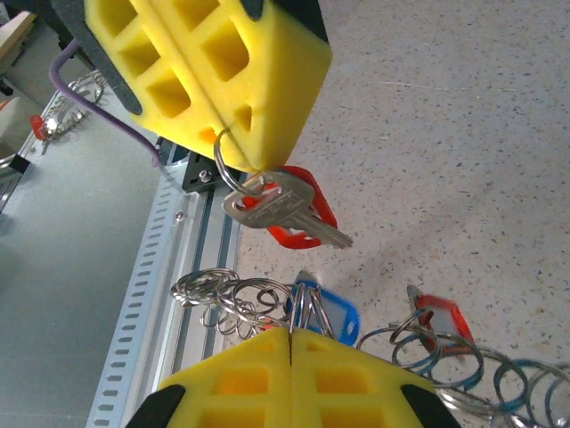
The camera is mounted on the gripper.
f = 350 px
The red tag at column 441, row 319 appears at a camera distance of 21 cm.
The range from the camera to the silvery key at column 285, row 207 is 10 cm.
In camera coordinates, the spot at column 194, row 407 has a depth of 6 cm.
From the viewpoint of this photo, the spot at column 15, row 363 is 37 cm away.
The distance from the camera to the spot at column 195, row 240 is 35 cm.
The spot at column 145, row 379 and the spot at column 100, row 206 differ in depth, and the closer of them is the spot at column 145, row 379.
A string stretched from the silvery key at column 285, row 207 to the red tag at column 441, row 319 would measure 16 cm.
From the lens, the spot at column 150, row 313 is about 32 cm away.
